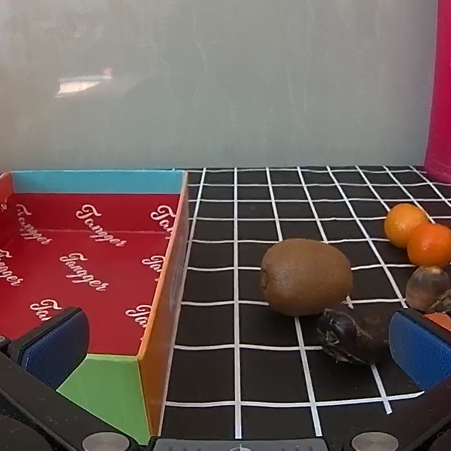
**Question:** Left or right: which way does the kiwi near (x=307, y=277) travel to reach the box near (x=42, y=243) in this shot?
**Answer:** left

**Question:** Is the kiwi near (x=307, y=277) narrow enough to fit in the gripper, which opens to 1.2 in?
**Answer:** nope

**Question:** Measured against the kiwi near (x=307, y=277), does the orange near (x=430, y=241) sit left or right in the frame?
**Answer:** right

